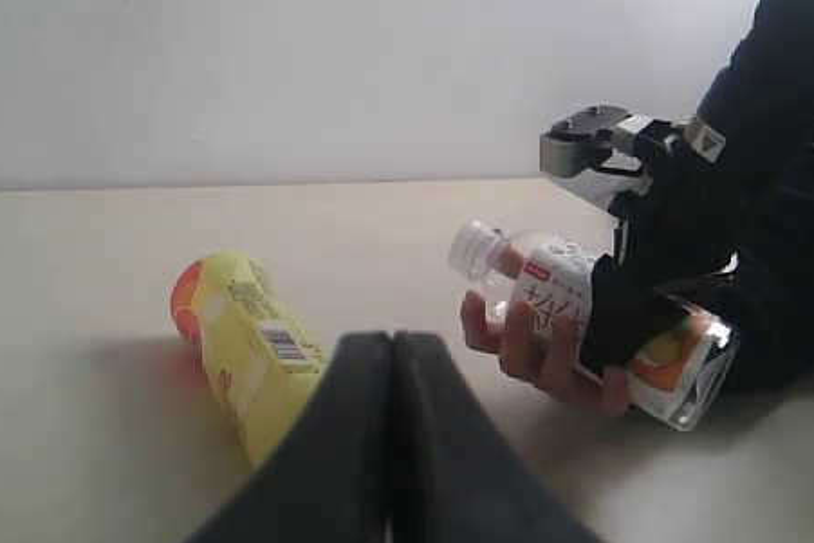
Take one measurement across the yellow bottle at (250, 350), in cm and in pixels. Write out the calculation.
True size ≈ 5.8 cm
Endpoints: (207, 374), (301, 323)
Apparent size = √((301 - 207)² + (374 - 323)²) = 107 px
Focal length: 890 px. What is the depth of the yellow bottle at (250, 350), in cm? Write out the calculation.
Depth = focal length · true size / apparent size = 890 · 5.8 / 107 = 48.2 cm
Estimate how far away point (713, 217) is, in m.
0.458
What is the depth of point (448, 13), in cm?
92.9
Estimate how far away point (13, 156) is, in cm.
70.4
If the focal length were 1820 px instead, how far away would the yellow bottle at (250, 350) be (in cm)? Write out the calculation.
Depth = focal length · true size / apparent size = 1820 · 5.8 / 107 = 98.7 cm
